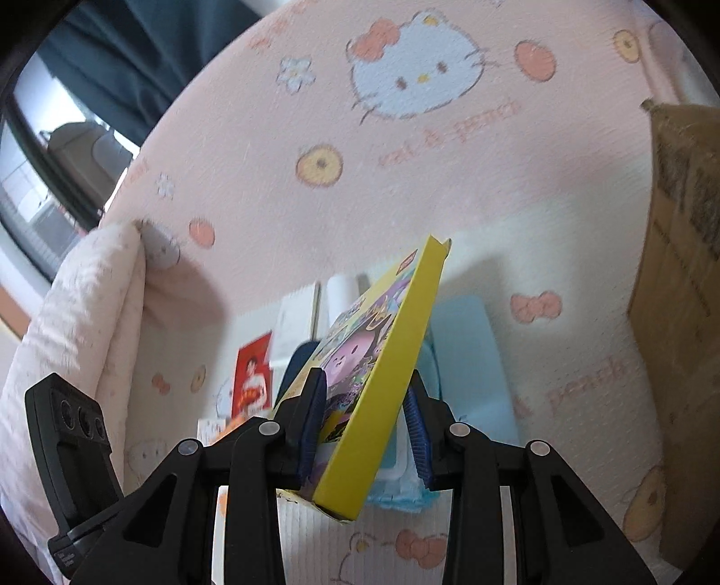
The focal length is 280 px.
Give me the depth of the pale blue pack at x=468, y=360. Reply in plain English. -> 8.6 in or so.
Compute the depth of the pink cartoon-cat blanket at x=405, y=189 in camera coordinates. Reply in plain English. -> 13.8 in.
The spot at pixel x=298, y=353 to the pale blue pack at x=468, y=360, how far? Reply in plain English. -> That's roughly 8.0 in.
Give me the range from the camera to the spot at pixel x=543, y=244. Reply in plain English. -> It's roughly 10.4 in from the lens.
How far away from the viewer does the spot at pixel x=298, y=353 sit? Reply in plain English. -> Close to 13.1 in.
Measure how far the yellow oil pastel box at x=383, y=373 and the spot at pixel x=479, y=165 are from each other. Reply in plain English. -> That's roughly 12.7 in.
